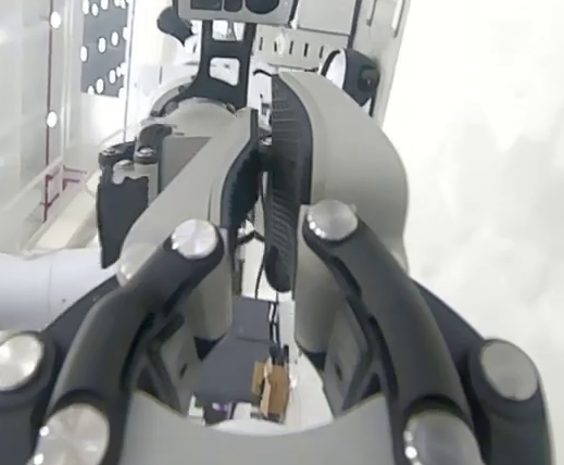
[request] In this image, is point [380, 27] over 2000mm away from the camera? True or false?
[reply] True.
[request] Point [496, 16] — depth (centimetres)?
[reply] 41.1cm.
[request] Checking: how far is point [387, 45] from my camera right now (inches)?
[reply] 116.2in.
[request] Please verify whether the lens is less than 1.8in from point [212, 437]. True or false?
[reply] False.
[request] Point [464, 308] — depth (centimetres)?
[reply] 44.7cm.
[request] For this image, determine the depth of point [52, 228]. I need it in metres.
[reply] 7.075m.
